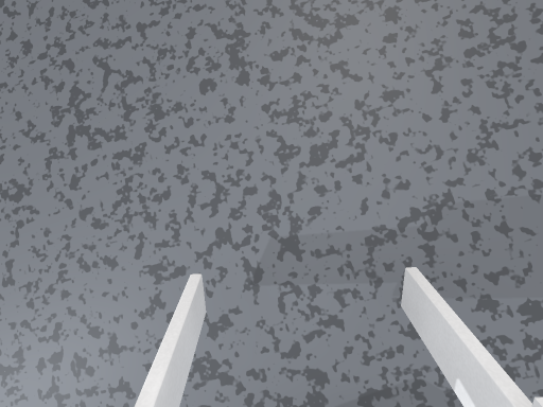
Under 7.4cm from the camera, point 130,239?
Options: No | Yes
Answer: No
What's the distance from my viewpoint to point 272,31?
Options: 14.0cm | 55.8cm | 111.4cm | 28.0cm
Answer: 14.0cm
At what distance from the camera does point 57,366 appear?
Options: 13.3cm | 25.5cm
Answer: 13.3cm
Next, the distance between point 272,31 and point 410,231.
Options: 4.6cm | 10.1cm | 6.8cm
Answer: 10.1cm
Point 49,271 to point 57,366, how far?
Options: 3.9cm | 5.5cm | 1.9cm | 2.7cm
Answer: 3.9cm
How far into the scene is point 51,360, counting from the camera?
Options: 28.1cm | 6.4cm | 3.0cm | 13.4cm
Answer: 13.4cm
